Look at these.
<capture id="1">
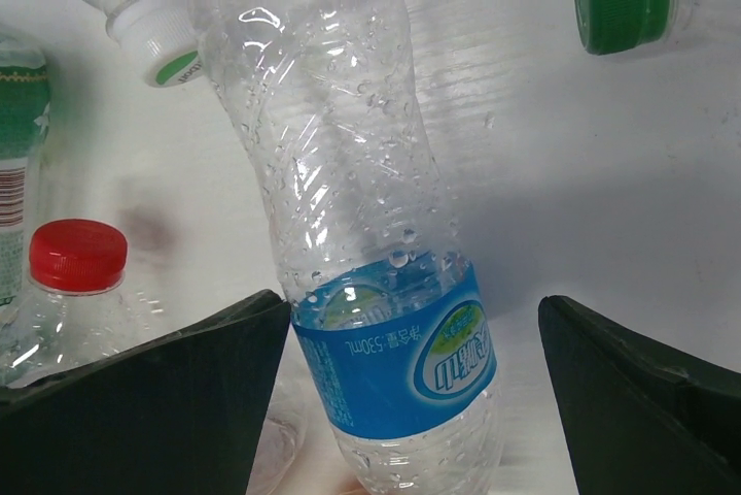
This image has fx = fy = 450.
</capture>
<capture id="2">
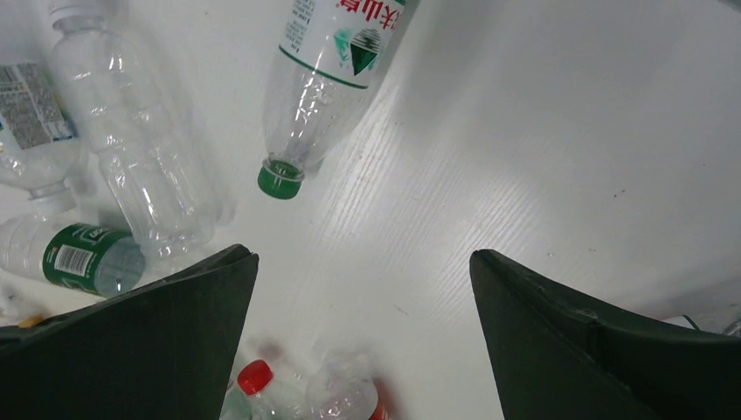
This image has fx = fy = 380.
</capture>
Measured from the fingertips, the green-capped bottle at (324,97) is 121 mm away.
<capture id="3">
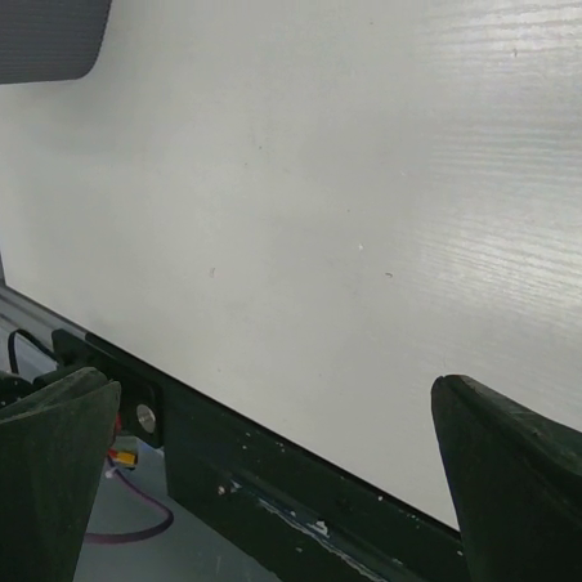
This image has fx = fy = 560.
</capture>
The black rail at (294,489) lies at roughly 423 mm from the camera.
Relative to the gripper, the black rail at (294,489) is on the right.
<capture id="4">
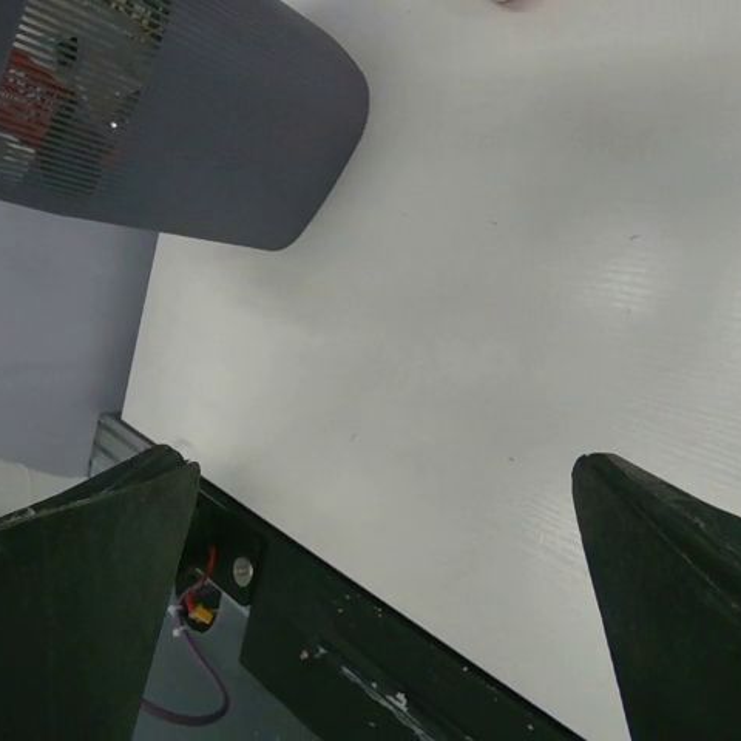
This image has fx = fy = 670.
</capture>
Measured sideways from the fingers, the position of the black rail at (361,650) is 23 mm left.
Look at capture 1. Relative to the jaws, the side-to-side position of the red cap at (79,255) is 130 mm left.
